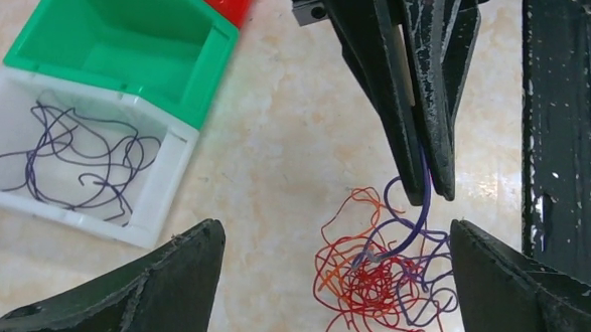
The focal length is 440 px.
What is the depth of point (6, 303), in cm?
40.0
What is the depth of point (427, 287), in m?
0.391
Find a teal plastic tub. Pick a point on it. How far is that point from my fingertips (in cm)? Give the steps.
Where the fingertips would meet: pixel (335, 233), depth ≈ 14.9 cm
Teal plastic tub: pixel (125, 35), depth ≈ 49.4 cm
Ahead = object depth − fingertip depth = 49.4 − 14.9 = 34.5 cm
Right of the fingertips ≈ -24.0 cm
Down from the fingertips ≈ -18.1 cm
Distance = √(ahead² + right² + down²) = √(34.5² + (-24.0)² + (-18.1)²) = 45.8 cm
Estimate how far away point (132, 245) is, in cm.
41.4
